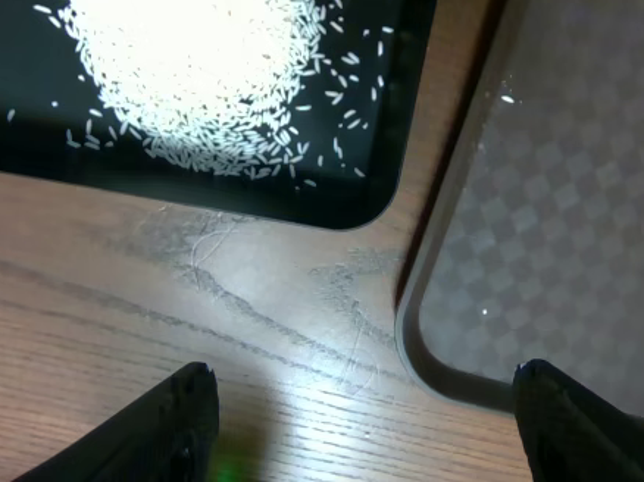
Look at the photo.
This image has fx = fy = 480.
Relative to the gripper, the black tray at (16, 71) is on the left.
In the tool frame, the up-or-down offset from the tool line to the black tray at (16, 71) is 0.04 m up.
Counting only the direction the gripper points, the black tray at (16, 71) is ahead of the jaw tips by 0.16 m.
